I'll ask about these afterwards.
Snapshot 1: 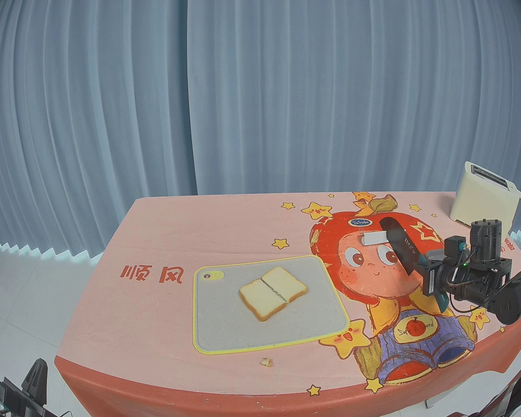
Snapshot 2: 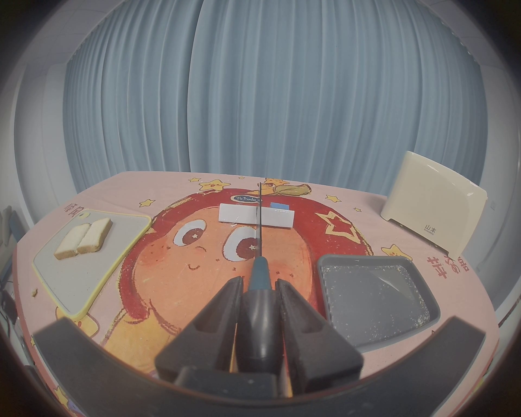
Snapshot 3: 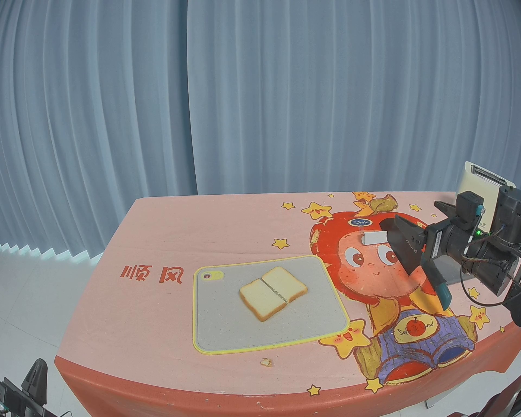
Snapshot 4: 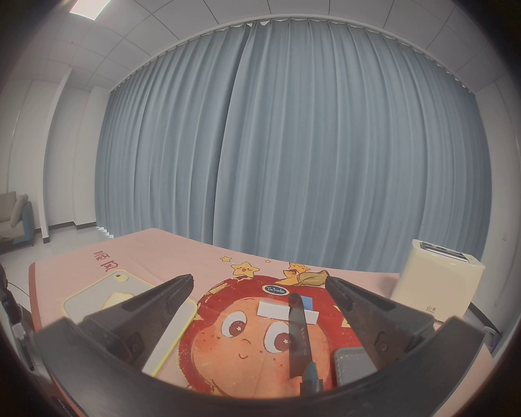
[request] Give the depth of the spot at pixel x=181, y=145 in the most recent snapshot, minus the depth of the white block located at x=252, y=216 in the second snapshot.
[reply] 86.1 cm.
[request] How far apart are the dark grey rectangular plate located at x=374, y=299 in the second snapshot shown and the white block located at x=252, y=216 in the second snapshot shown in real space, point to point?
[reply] 18.9 cm.
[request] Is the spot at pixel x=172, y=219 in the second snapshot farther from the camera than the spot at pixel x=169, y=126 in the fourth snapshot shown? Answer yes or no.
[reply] No.
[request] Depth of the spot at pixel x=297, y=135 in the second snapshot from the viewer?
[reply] 77.1 cm.
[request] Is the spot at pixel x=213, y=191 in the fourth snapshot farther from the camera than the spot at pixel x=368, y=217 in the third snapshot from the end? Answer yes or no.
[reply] Yes.
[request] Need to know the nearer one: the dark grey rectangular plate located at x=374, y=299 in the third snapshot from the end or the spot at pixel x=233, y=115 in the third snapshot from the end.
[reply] The dark grey rectangular plate located at x=374, y=299 in the third snapshot from the end.
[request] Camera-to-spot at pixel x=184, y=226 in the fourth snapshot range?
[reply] 117.1 cm.
